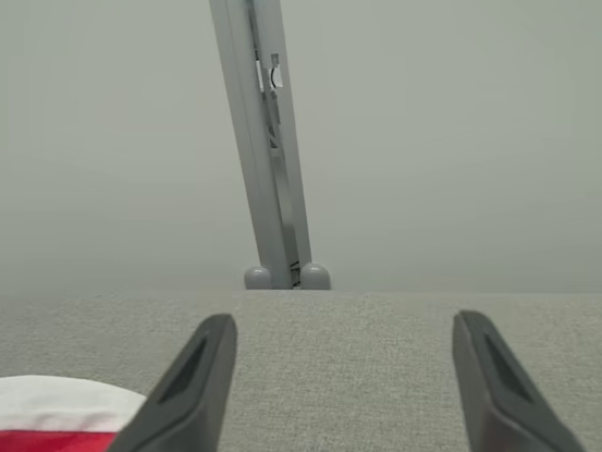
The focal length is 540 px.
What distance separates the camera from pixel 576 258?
62.1cm

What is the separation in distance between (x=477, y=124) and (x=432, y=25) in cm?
11.3

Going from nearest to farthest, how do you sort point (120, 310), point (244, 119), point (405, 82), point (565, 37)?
point (120, 310) < point (565, 37) < point (405, 82) < point (244, 119)

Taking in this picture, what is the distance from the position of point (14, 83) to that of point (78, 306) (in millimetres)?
400

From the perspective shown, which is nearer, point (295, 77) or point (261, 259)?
point (295, 77)

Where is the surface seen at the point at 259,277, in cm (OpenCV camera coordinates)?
(-5.7, 7.1, 74.2)

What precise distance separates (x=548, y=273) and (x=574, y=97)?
0.691 feet

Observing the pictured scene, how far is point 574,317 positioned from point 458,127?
1.014 feet

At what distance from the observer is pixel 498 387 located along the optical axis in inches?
3.20

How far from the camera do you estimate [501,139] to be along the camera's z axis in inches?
23.28

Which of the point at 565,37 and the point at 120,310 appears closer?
the point at 120,310

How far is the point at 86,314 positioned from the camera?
16.61 inches

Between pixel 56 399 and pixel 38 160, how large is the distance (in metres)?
0.599

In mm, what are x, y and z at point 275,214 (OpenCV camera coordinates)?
(-33, -14, 707)

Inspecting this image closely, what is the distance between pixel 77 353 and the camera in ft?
1.169

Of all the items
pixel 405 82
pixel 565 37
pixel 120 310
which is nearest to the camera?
pixel 120 310

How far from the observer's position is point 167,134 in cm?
68.6

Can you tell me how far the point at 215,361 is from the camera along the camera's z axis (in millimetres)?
90

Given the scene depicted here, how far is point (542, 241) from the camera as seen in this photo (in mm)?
623

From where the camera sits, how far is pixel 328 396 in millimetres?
283

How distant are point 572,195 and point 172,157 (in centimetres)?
48.0

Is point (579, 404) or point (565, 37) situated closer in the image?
point (579, 404)

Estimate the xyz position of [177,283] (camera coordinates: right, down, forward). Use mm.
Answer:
(-177, 84, 781)
